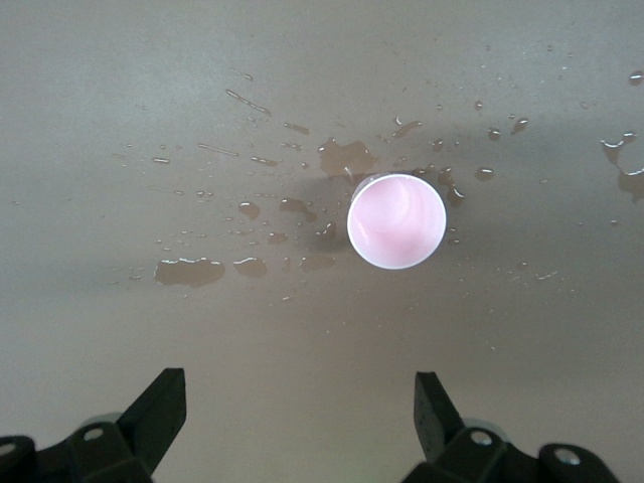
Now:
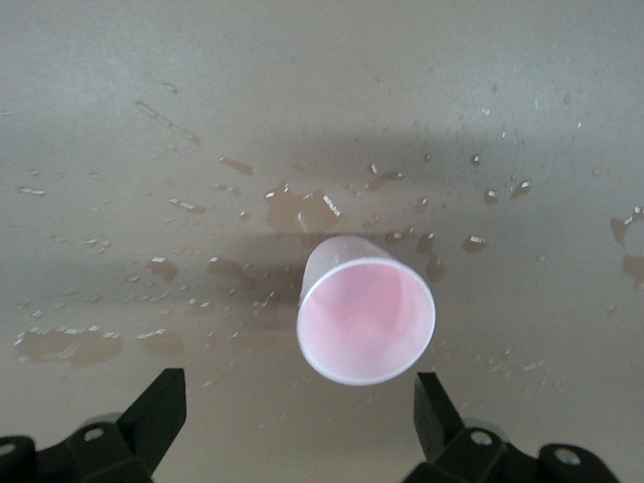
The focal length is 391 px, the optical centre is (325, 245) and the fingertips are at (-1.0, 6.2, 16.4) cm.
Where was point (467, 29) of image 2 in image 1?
[461, 4]
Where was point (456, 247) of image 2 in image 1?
[470, 177]
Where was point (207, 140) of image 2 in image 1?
[275, 111]
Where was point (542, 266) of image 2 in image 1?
[546, 188]
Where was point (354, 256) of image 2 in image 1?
[384, 177]
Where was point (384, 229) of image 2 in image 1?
[411, 167]
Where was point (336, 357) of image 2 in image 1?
[378, 255]
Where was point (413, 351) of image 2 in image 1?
[433, 245]
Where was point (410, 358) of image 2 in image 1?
[431, 250]
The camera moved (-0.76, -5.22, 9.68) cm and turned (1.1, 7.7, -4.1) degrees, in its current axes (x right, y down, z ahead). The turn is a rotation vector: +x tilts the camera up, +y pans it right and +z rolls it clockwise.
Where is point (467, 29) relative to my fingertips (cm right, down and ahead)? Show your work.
Match in image 1: (461, 4)
Lens distortion: small
Corrected for the turn = (461, 4) rotated by (-1.1, -7.7, 4.1) degrees = (419, 31)
Parallax in x = 419 − 467 = -48 px
Pixels from centre = 419 − 325 = 94 px
Depth = (focal length × move right − pixels from centre × move ahead) ÷ parallax = (391 × (-0.76) − 94 × 9.68) ÷ (-48) = (-297.16 − 909.92) ÷ (-48) = -1207.08 ÷ (-48) = 25.1 cm
Right of the camera ≈ 9.3 cm
Down from the camera ≈ -14.0 cm
From the fingertips = (right, down, depth) − fingertips = (9.3, -14.0, 25.1) − (-1.0, 6.2, 16.4) = (10.3, -20.2, 8.7) cm
Would closing now pinch that exact spot? no
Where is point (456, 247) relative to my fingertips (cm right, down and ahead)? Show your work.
Match in image 1: (470, 177)
Lens distortion: small
Corrected for the turn = (470, 177) rotated by (-1.1, -7.7, 4.1) degrees = (416, 196)
Parallax in y = 196 − 247 = -51 px
Pixels from centre = 196 − 245 = -49 px
Depth = (focal length × move down − pixels from centre × move ahead) ÷ parallax = (391 × (-5.22) − (-49) × 9.68) ÷ (-51) = (-2041.02 − (-474.32)) ÷ (-51) = -1566.7 ÷ (-51) = 30.7 cm
Right of the camera = (x − centre x) × depth ÷ focal length = (456 − 325) × 30.7 ÷ 391 = 10.3 cm
Down from the camera = (y − centre y) × depth ÷ focal length = (247 − 245) × 30.7 ÷ 391 = 0.2 cm
From the fingertips = (right, down, depth) − fingertips = (10.3, 0.2, 30.7) − (-1.0, 6.2, 16.4) = (11.3, -6.0, 14.3) cm
Would closing now pinch that exact spot? no
